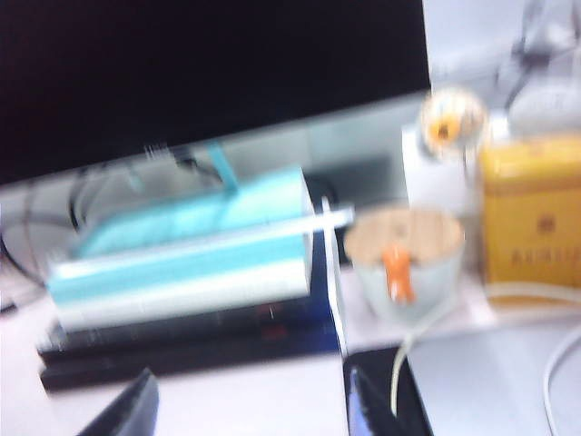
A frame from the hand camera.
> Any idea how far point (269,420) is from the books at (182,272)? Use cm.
around 15.4 cm
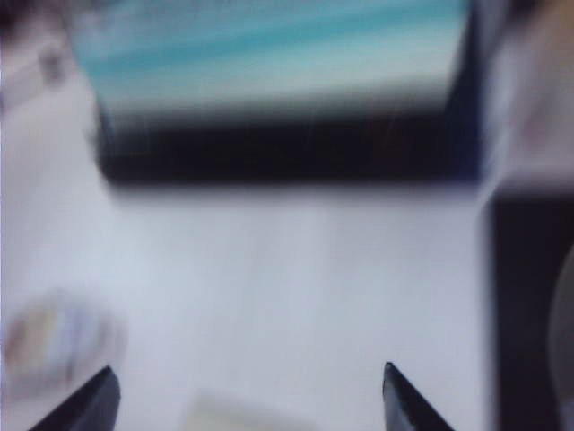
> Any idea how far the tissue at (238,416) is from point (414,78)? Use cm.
around 21.8 cm
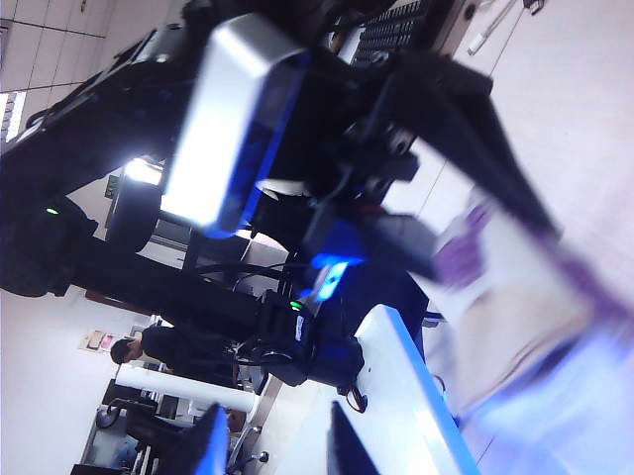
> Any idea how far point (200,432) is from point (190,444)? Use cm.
around 0.4 cm
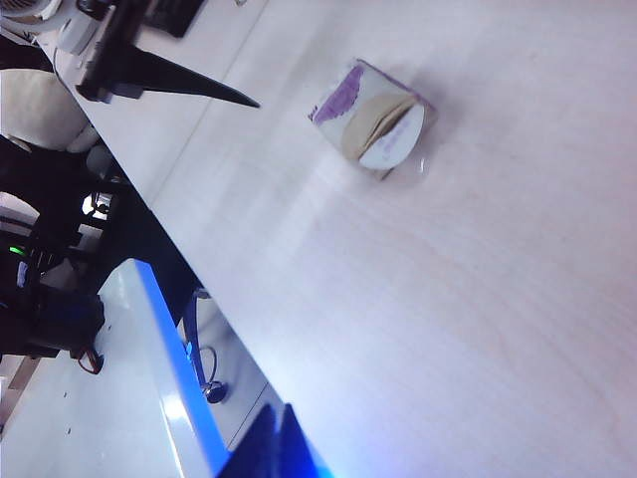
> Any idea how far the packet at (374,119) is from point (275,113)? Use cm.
around 16.1 cm
